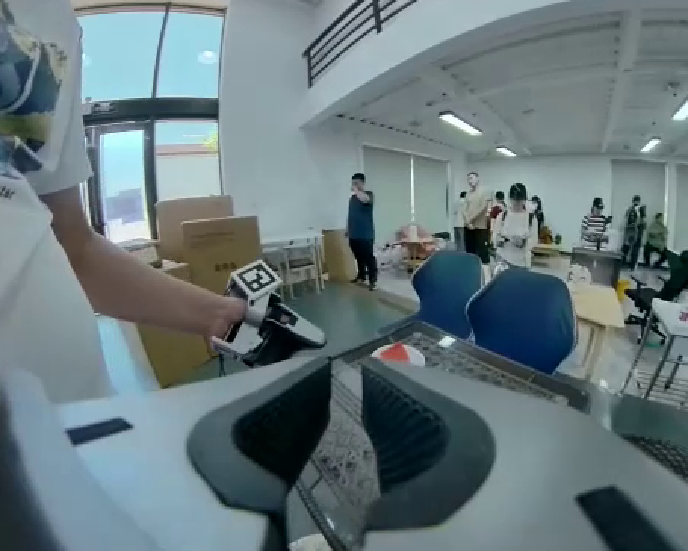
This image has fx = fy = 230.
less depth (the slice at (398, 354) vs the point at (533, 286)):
The slice at (398, 354).
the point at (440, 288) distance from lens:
1.21 m.
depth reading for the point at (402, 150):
4.35 m.
